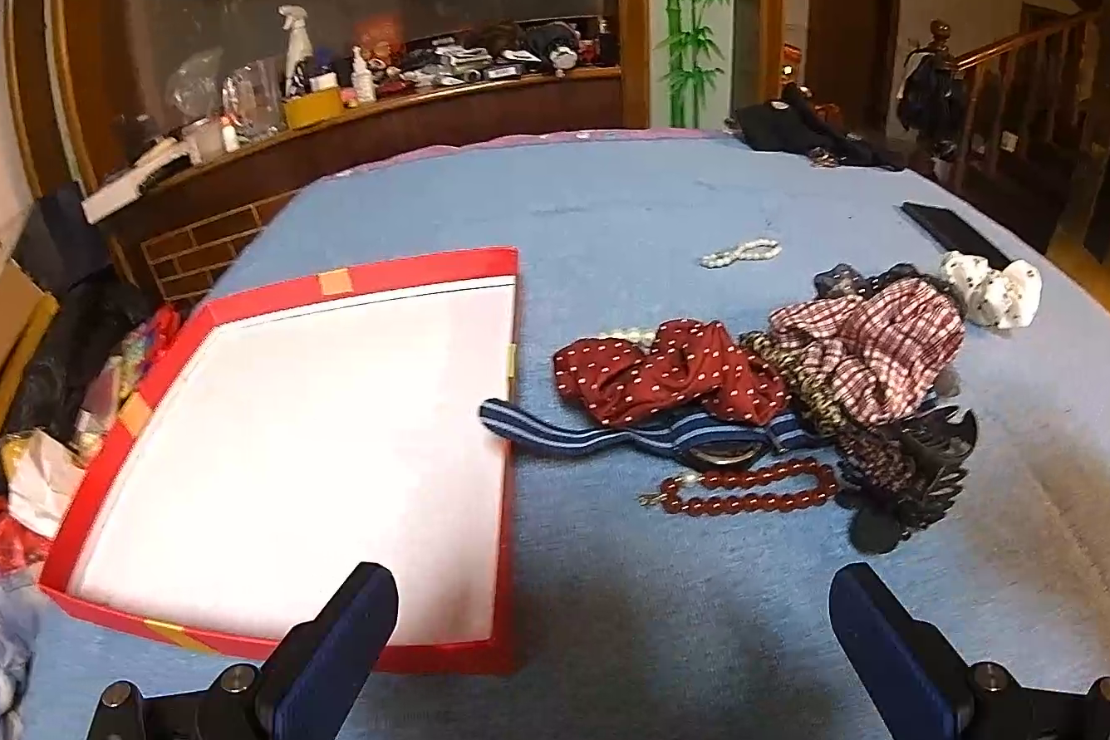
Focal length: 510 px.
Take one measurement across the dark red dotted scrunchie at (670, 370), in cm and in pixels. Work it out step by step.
Actual size ≈ 10.2 cm
Edges: (553, 375), (775, 371)
Size in pixels = √((775 - 553)² + (375 - 371)²) = 222 px
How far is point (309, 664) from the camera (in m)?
0.067
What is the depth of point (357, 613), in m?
0.085
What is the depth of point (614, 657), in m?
0.163
